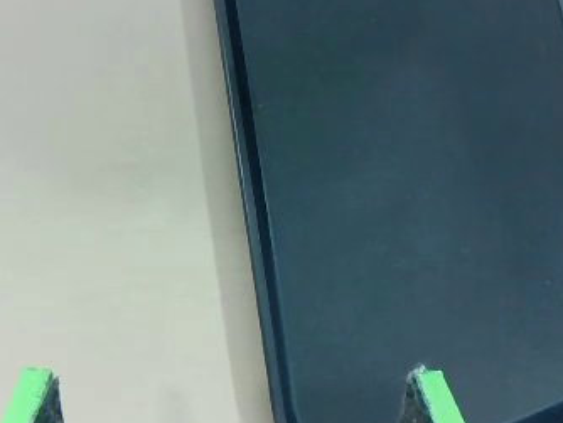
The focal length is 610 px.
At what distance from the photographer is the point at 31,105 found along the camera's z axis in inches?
10.05

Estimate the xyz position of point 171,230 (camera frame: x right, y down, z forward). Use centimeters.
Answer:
(-5.0, 0.8, 27.1)

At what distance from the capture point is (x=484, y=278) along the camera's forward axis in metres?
0.33

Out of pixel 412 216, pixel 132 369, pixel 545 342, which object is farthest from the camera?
pixel 545 342

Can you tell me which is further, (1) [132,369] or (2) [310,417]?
(2) [310,417]

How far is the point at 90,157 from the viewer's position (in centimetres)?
26.2

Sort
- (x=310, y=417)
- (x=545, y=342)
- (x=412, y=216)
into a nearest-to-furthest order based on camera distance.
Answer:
(x=310, y=417) → (x=412, y=216) → (x=545, y=342)

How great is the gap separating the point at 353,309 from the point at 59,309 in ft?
0.46

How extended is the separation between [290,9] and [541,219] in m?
0.19

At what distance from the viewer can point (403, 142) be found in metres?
0.32

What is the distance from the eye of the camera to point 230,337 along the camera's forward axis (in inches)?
10.81

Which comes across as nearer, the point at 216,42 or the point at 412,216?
the point at 216,42

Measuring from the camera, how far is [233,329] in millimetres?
275

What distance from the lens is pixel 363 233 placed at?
11.90 inches

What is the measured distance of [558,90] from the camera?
36.7cm

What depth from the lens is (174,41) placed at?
283mm

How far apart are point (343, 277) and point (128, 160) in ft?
0.38

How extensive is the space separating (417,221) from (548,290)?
4.10 inches

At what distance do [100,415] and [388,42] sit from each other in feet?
0.79

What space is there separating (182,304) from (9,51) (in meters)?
0.14

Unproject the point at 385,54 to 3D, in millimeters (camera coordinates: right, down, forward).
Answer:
(57, -85, 321)

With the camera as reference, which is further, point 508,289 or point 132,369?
point 508,289

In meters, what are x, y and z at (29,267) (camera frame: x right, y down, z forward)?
(-0.109, 0.024, 0.247)
